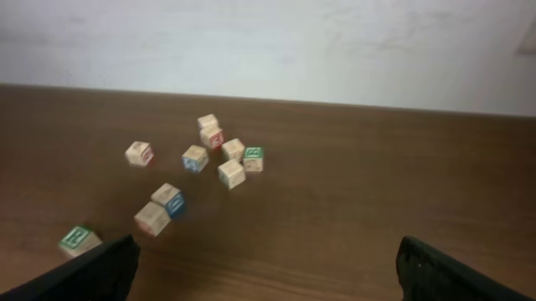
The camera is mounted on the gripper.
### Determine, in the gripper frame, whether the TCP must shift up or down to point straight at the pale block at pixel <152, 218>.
Down

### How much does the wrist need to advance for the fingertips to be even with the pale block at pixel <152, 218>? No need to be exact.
22cm

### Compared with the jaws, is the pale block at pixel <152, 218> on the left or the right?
Left

